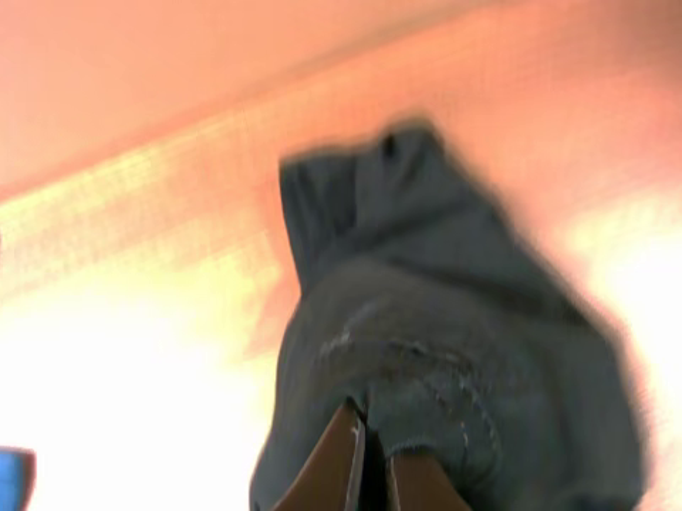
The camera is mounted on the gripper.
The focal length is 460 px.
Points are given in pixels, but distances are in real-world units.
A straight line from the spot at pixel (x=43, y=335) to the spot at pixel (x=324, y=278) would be 24.0 cm long.
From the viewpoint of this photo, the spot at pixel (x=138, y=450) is 35.9 cm away.
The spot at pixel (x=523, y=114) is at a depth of 41.2 cm.
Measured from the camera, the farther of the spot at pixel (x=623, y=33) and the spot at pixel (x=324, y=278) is the spot at pixel (x=623, y=33).
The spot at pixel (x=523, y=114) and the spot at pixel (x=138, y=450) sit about 42.8 cm from each other.
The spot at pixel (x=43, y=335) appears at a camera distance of 39.9 cm.
